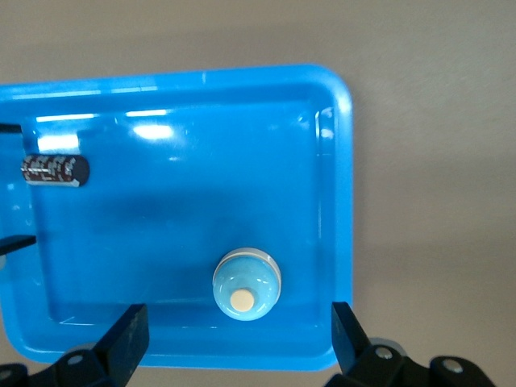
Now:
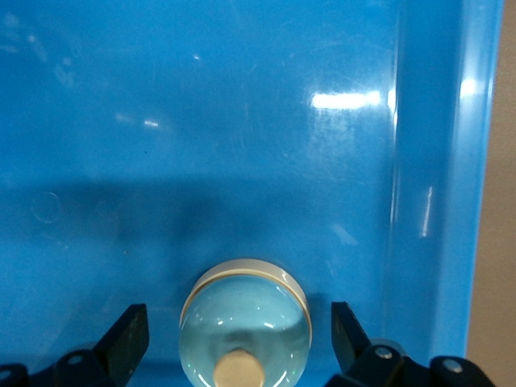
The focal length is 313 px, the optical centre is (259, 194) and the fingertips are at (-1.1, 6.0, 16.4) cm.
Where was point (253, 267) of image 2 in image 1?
[251, 251]
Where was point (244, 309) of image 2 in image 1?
[244, 271]
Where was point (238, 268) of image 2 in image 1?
[242, 252]
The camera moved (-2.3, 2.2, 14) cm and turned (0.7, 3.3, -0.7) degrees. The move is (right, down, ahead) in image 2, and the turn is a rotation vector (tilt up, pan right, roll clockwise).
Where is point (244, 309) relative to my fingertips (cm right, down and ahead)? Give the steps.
Match in image 1: (244, 271)
Lens distortion: small
With the camera's turn undone = (244, 271) rotated by (-0.7, -3.3, 0.7) degrees = (225, 275)
Shift in y = 275 − 309 = -34 px
Pixels from centre = 275 − 194 = 81 px
Depth = (focal length × move down − pixels from centre × move ahead) / shift = (313 × 2.2 − 81 × 14) / (-34) = (688.6 − 1134) / (-34) = -445.4 / (-34) = 13.1 cm
Right of the camera = (x − centre x) × depth / focal length = (244 − 259) × 13.1 / 313 = -0.6 cm
Down from the camera = (y − centre y) × depth / focal length = (309 − 194) × 13.1 / 313 = 4.8 cm
Offset = (right, down, depth) − fingertips = (-0.6, 4.8, 13.1) − (-1.1, 6.0, 16.4) = (0.5, -1.2, -3.3) cm
Between the fingers? maybe
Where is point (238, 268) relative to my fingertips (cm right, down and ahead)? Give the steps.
Match in image 1: (242, 252)
Lens distortion: small
With the camera's turn undone = (242, 252) rotated by (-0.7, -3.3, 0.7) degrees = (223, 256)
Shift in x = 223 − 238 = -15 px
Pixels from centre = 223 − 259 = -36 px
Depth = (focal length × move right − pixels from centre × move ahead) / shift = (313 × (-2.3) − (-36) × 14) / (-15) = (-719.9 − (-504)) / (-15) = -215.9 / (-15) = 14.4 cm
Right of the camera = (x − centre x) × depth / focal length = (238 − 259) × 14.4 / 313 = -1.0 cm
Down from the camera = (y − centre y) × depth / focal length = (268 − 194) × 14.4 / 313 = 3.4 cm
Offset = (right, down, depth) − fingertips = (-1.0, 3.4, 14.4) − (-1.1, 6.0, 16.4) = (0.1, -2.6, -2.0) cm
Between the fingers? no
